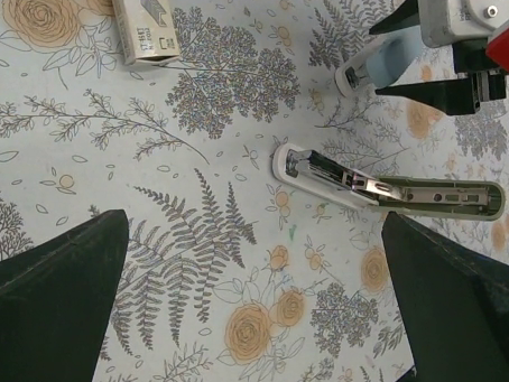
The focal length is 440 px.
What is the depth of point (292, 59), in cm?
35.3
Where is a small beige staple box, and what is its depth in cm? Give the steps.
Location: (142, 10)
Edges: (116, 19), (170, 7)
Span in the image = √((170 - 116)² + (19 - 7)²) = 55 px
Real span ≈ 3.3 cm
Distance from the camera = focal length × real span / span in the image = 440 × 3.3 / 55 = 26.4 cm
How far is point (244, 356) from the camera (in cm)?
30.2
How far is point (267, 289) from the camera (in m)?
0.32
